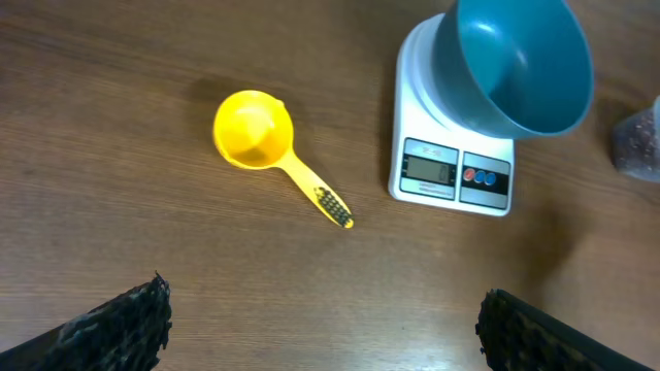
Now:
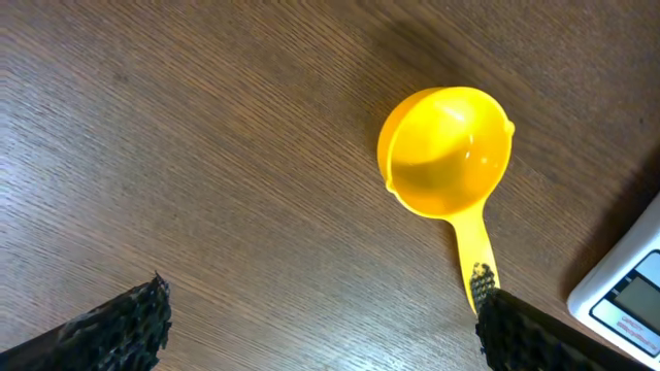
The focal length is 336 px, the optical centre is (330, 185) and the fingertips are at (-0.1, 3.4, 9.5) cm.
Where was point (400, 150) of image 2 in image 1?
[231, 144]
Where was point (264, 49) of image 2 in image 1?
[122, 122]
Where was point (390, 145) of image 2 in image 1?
[219, 142]
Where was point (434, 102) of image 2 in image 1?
[233, 110]
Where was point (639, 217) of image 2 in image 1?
[393, 126]
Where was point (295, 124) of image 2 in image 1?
[161, 156]
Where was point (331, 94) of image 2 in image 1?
[176, 131]
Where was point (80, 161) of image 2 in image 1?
[11, 238]
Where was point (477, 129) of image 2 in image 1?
[268, 114]
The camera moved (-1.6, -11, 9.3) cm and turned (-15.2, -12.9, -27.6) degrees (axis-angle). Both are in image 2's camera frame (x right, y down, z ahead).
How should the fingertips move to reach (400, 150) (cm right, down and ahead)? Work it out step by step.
Match in image 1: (231, 144)
Lens distortion: small
Corrected for the turn = (231, 144) rotated by (15.2, 12.9, 27.6) degrees = (355, 28)
Shift in y = 28 - 150 = -122 px
Pixels from centre = 28 - 185 = -157 px
Depth = (focal length * move down - pixels from centre * move ahead) / shift = (336 * (-11) - (-157) * 9.3) / (-122) = (-3696 - (-1460.1)) / (-122) = -2235.9 / (-122) = 18.3 cm
Right of the camera = (x - centre x) * depth / focal length = (400 - 330) * 18.3 / 336 = 3.8 cm
Down from the camera = (y - centre y) * depth / focal length = (150 - 185) * 18.3 / 336 = -1.9 cm
From the fingertips = (right, down, depth) - fingertips = (3.8, -1.9, 18.3) - (-0.1, 3.4, 9.5) = (3.9, -5.3, 8.8) cm
Between the fingers? no
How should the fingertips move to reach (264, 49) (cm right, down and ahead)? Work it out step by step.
Match in image 1: (122, 122)
Lens distortion: small
Corrected for the turn = (122, 122) rotated by (15.2, 12.9, 27.6) degrees = (268, -41)
Shift in y = -41 - 49 = -90 px
Pixels from centre = -41 - 185 = -226 px
Depth = (focal length * move down - pixels from centre * move ahead) / shift = (336 * (-11) - (-226) * 9.3) / (-90) = (-3696 - (-2101.8)) / (-90) = -1594.2 / (-90) = 17.7 cm
Right of the camera = (x - centre x) * depth / focal length = (264 - 330) * 17.7 / 336 = -3.5 cm
Down from the camera = (y - centre y) * depth / focal length = (49 - 185) * 17.7 / 336 = -7.2 cm
From the fingertips = (right, down, depth) - fingertips = (-3.5, -7.2, 17.7) - (-0.1, 3.4, 9.5) = (-3.4, -10.6, 8.2) cm
Between the fingers? no
